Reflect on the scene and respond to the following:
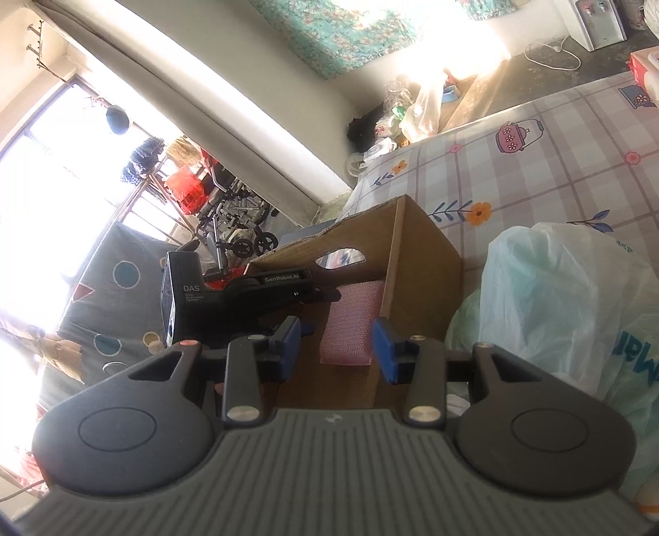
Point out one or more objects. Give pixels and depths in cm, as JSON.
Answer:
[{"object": "pink cloth", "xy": [352, 326], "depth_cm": 35.7}, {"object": "box", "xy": [420, 260], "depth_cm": 27.6}, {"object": "pale green plastic bag", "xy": [556, 305], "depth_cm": 13.4}]

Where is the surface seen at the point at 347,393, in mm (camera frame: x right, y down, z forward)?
(16, 169, 348)

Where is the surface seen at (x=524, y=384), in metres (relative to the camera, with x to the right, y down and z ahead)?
(0.047, 0.032, 0.060)

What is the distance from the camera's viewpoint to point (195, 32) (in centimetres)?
126.2

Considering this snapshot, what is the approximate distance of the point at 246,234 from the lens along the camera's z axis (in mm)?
2498

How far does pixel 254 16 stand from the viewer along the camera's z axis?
1538 millimetres

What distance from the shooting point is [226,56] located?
1.39m

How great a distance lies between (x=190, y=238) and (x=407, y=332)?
113.71 inches

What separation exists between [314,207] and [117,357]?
207.1 centimetres

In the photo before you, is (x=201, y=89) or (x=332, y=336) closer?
(x=332, y=336)

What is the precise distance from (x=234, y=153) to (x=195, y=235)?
106.2 cm

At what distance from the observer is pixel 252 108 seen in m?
1.51

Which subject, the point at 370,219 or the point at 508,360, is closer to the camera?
the point at 508,360

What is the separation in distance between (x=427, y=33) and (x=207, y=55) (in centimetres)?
122.7

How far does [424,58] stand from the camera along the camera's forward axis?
152.0 cm

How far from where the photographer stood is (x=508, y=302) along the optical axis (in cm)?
16.2

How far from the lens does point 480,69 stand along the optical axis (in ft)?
4.21

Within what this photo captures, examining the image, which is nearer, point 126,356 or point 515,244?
point 515,244
